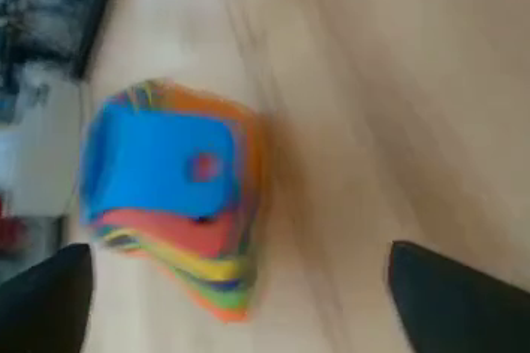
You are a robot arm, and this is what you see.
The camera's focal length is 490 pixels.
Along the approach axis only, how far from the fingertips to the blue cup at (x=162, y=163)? 3.0 in
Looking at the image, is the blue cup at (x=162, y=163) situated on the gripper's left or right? left
